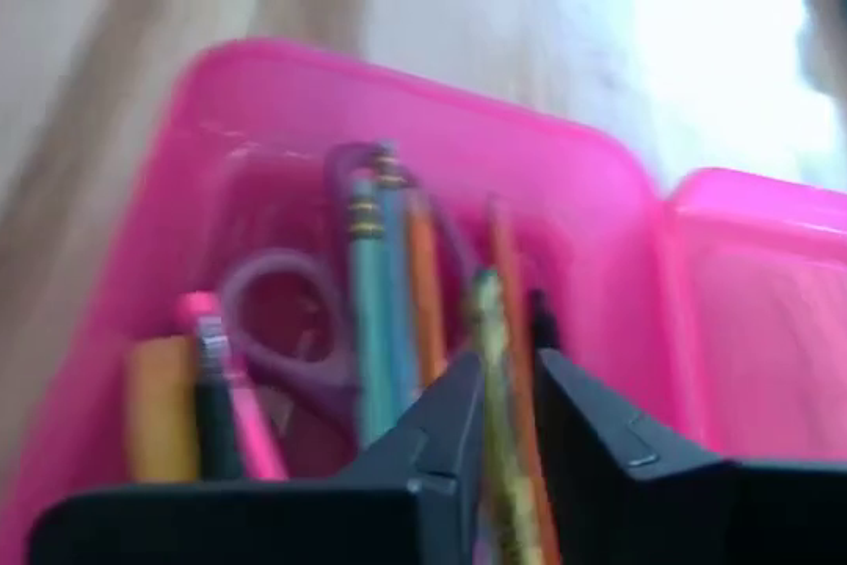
Question: Tell the distance of the fingers tips to the scissors at pixel column 284, row 320. I need it in inches. Number only.
Answer: 2.7

